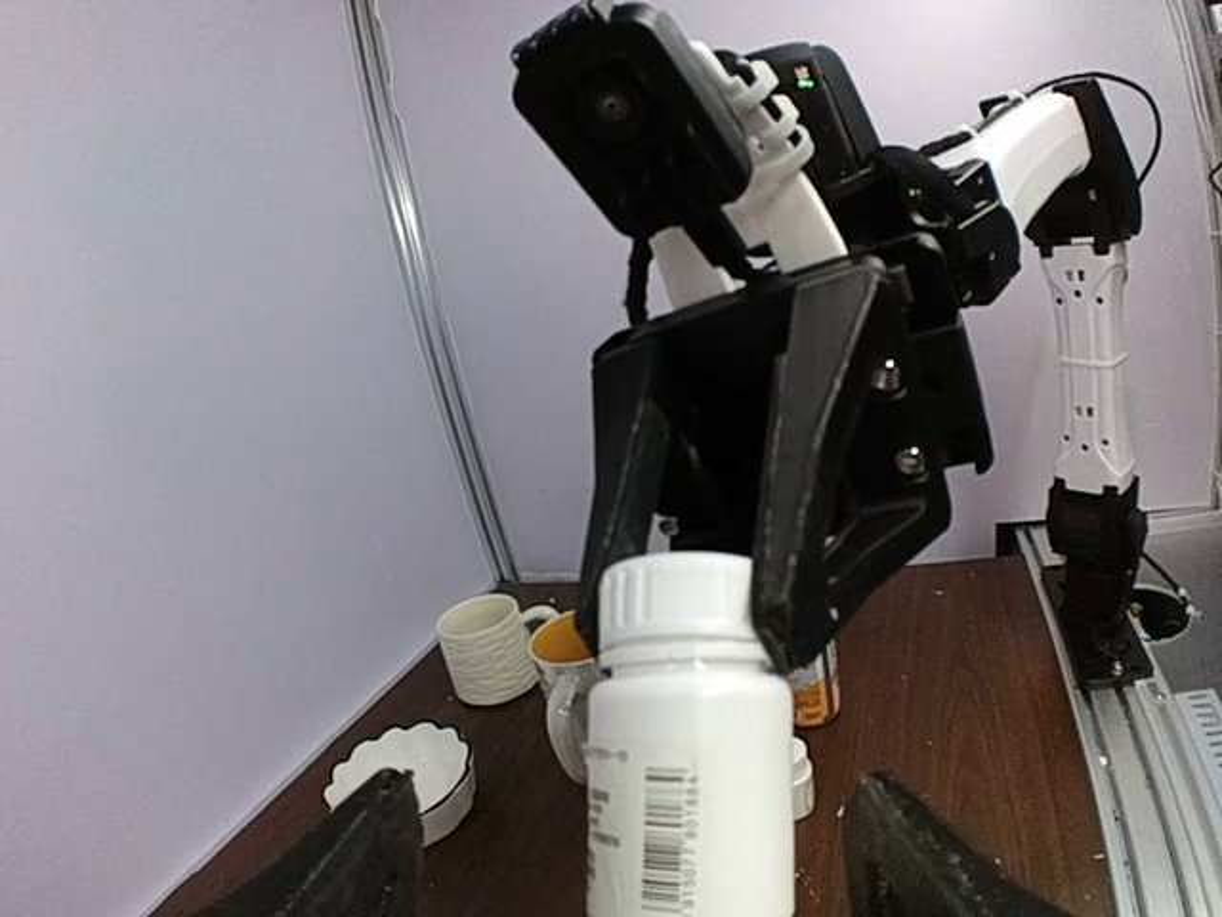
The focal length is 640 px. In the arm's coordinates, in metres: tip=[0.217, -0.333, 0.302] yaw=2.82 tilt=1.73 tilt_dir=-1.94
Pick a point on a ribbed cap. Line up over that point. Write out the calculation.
Ribbed cap: at (684, 593)
Spot straight below the gripper: (636, 812)
Offset right in the picture ≈ 0.016 m
Offset up in the picture ≈ 0.009 m
Picture right, in the arm's axes = (cos(yaw), sin(yaw)) = (cos(2.82), sin(2.82)) = (-0.949, 0.316)
Picture up, in the arm's axes = (-sin(yaw), cos(yaw)) = (-0.316, -0.949)
Move = offset right × picture right + offset up × picture up = 0.016 × (-0.949, 0.316) + 0.009 × (-0.316, -0.949) = (-0.018, -0.003) m
New position = tip + move = (0.217, -0.333) + (-0.018, -0.003) = (0.199, -0.336) m
Length of the move = √((-0.018)² + (-0.003)²) = 0.018 m
Lined up to begin with (within 0.02 m)? 0.018 < 0.02, so yes
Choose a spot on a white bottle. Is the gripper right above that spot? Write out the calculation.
White bottle: at (694, 711)
Spot straight below the gripper: (636, 812)
Offset right in the picture ≈ 0.014 m
Offset up in the picture ≈ -0.004 m
Picture right, in the arm's axes = (cos(yaw), sin(yaw)) = (cos(2.82), sin(2.82)) = (-0.949, 0.316)
Picture up, in the arm's axes = (-sin(yaw), cos(yaw)) = (-0.316, -0.949)
Move = offset right × picture right + offset up × picture up = 0.014 × (-0.949, 0.316) + (-0.004) × (-0.316, -0.949) = (-0.012, 0.008) m
New position = tip + move = (0.217, -0.333) + (-0.012, 0.008) = (0.205, -0.325) m
Length of the move = √((-0.012)² + 0.008²) = 0.014 m
Lined up (within 0.02 m)? 0.014 < 0.02, so yes
